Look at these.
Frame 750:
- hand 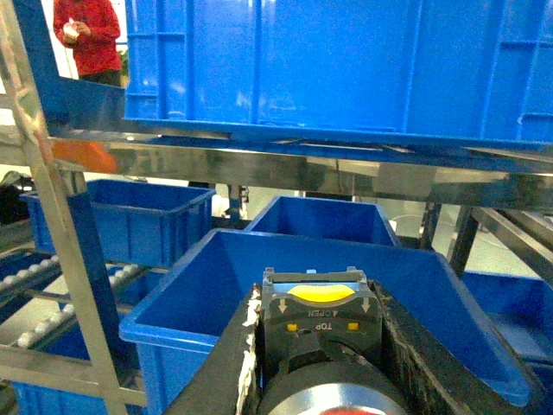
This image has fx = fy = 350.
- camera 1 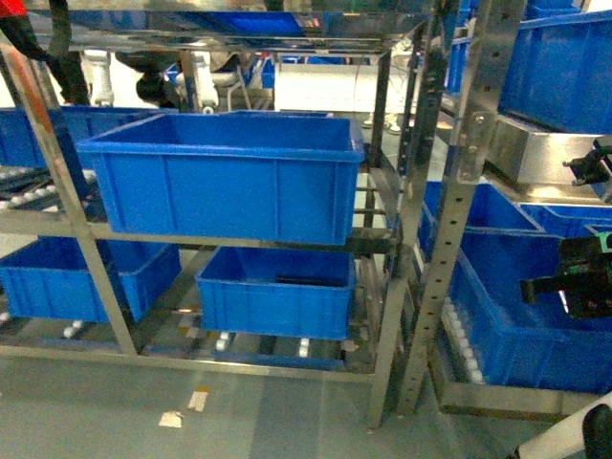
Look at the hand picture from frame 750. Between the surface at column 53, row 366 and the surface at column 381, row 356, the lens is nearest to the surface at column 381, row 356.
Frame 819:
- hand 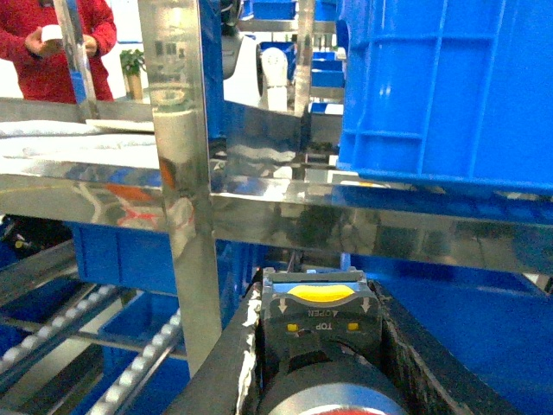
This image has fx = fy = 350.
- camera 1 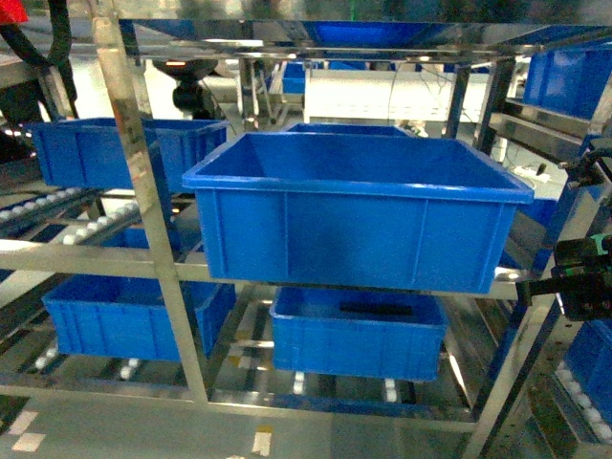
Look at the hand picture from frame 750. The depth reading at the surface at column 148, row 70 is 31.7 cm.
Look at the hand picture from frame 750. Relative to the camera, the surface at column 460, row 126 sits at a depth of 29.6 cm.
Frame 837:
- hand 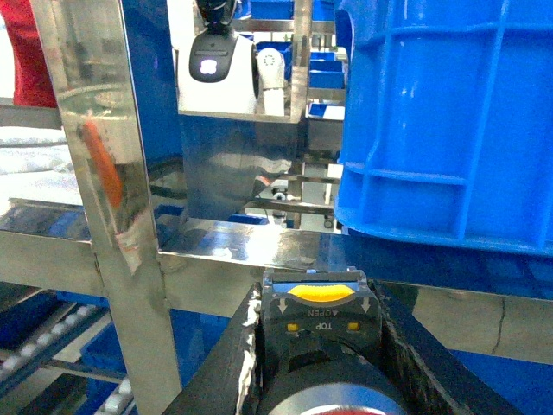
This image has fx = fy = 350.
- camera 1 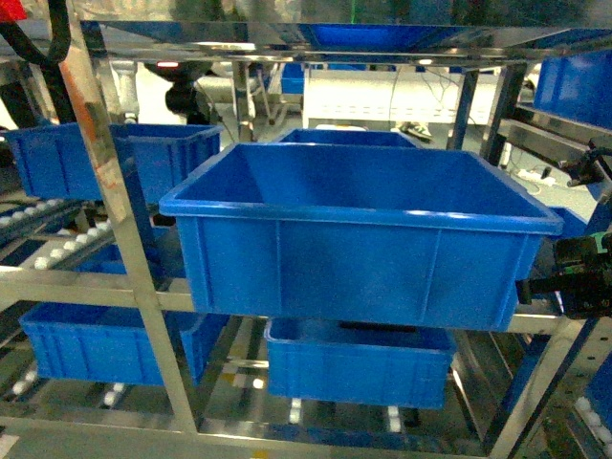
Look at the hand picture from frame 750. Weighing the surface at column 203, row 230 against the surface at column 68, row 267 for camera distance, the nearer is the surface at column 68, row 267.
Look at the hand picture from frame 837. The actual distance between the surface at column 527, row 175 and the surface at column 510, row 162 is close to 0.8 cm.
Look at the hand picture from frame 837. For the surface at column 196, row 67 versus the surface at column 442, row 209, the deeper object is the surface at column 196, row 67.
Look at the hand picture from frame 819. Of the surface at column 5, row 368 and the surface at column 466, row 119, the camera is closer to the surface at column 466, row 119.
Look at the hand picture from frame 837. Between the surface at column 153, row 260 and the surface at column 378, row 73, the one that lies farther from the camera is the surface at column 153, row 260.
